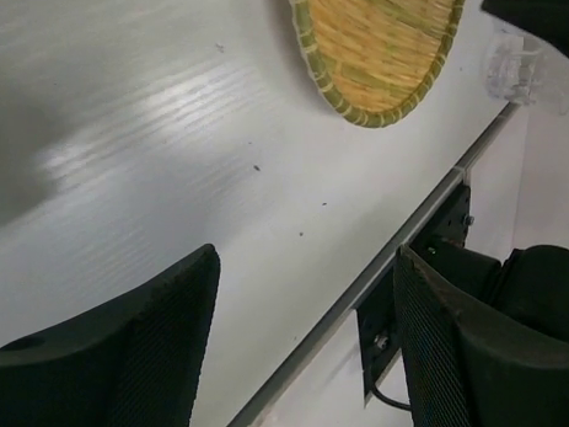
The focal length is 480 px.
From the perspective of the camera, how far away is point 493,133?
0.50 m

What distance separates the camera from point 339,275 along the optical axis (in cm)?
32.7

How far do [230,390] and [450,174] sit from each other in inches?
11.33

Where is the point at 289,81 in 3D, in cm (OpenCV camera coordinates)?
(0.3, -6.4, 23.2)

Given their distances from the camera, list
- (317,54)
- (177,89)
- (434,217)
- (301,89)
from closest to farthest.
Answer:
(177,89) < (317,54) < (301,89) < (434,217)

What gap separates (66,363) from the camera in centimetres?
6.5

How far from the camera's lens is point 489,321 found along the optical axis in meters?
0.09

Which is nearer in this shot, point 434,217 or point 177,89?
point 177,89

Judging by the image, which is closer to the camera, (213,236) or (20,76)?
(20,76)

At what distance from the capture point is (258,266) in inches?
10.05

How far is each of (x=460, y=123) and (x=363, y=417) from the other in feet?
0.90

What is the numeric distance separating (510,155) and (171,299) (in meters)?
0.55

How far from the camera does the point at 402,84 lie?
28.5cm

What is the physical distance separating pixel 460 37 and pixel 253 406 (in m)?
0.31

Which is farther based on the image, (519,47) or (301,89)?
(519,47)

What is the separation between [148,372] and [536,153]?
2.053 ft

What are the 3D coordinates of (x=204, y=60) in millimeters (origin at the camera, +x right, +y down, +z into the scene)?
(-31, -60, 190)

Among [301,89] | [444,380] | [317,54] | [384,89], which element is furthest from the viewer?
[384,89]

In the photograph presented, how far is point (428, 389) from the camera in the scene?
0.314ft

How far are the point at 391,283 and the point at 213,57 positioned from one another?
0.25 meters

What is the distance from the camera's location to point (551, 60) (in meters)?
0.42

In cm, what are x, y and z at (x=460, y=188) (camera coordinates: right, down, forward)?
(16.9, -2.4, 45.2)

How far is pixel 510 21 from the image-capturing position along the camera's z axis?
0.18m
